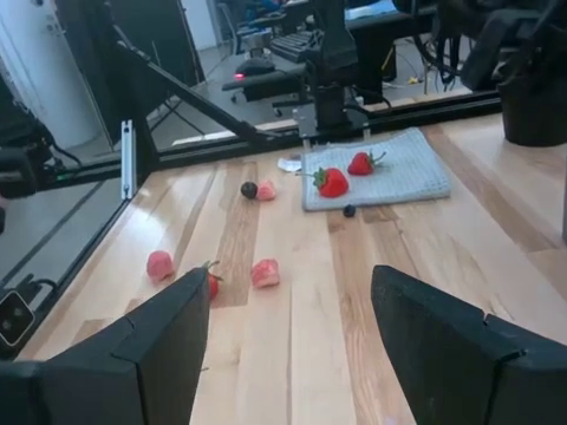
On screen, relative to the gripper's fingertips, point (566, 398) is lower.
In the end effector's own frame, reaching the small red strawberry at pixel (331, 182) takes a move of 0.086 meters right, 0.079 meters down and 0.378 meters forward.
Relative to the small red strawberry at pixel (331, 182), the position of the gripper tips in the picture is lower.
